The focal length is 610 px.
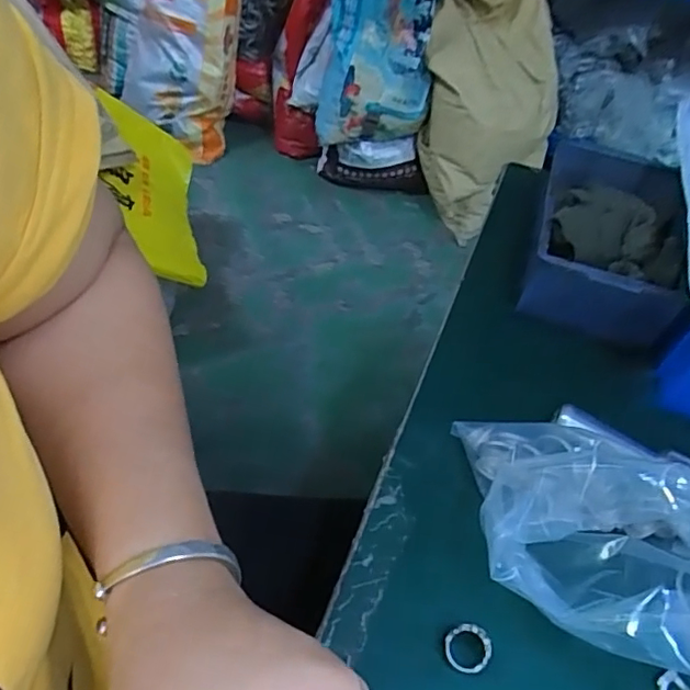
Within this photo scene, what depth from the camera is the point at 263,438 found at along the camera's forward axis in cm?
113.1

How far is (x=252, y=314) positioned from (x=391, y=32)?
72.3 centimetres

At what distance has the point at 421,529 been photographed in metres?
0.315

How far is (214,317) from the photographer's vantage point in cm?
139.8

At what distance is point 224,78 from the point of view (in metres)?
1.808

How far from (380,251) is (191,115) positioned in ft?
2.368

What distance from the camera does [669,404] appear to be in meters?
0.381

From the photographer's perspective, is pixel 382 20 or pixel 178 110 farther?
pixel 178 110

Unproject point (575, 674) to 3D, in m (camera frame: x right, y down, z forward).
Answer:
(0.106, 0.152, 0.277)

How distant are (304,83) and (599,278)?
1585mm

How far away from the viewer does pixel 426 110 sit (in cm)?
154.0

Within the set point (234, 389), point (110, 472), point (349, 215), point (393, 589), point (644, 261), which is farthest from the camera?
point (349, 215)

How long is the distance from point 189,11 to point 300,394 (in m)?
1.211

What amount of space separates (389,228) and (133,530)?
4.864 feet

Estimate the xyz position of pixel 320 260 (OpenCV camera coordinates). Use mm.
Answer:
(-63, -205, 1534)

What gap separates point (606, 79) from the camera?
1.565 metres

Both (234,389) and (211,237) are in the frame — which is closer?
(234,389)

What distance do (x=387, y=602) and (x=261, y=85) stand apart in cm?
202.5

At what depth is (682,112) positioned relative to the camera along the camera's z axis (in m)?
0.419

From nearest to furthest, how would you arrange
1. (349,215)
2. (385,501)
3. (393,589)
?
(393,589)
(385,501)
(349,215)

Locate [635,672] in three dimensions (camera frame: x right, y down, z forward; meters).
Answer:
(0.135, 0.153, 0.281)

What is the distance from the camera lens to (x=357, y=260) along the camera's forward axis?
1.552 meters

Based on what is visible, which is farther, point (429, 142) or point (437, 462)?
point (429, 142)
